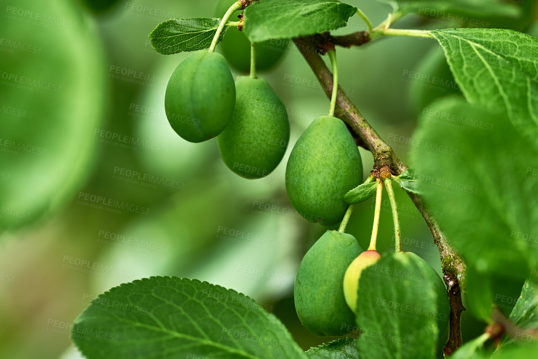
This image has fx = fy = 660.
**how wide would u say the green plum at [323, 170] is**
2.5 cm

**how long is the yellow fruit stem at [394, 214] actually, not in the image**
2.3 cm

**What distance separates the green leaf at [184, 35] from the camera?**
22.2 cm

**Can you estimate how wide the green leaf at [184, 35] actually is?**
1.1 cm

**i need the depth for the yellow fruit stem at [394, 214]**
20.8 cm

